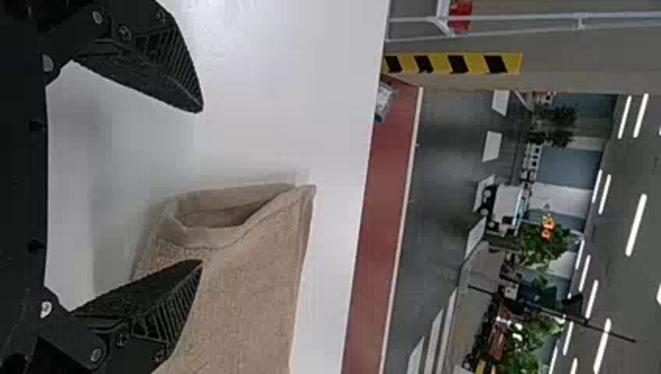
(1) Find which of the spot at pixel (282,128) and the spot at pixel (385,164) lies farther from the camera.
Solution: spot at pixel (385,164)
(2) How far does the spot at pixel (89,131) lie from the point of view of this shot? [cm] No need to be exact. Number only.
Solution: 19
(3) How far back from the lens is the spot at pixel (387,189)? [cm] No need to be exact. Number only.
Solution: 265
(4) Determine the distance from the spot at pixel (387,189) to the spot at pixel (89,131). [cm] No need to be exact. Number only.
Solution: 252
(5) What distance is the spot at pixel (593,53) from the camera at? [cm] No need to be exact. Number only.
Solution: 147
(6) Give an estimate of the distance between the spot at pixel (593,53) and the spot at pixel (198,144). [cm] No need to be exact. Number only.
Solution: 183
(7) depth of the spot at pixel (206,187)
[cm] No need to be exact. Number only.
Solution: 26
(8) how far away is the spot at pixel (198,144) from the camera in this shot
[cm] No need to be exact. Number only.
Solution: 25
